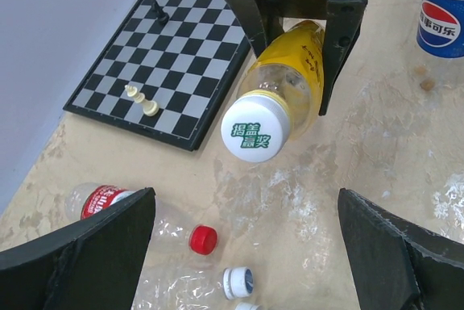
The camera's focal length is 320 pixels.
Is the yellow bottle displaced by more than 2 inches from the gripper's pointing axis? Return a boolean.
false
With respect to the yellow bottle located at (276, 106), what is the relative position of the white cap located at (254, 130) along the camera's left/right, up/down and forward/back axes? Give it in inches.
0.4 inches to the left; 0.4 inches down; 0.1 inches back
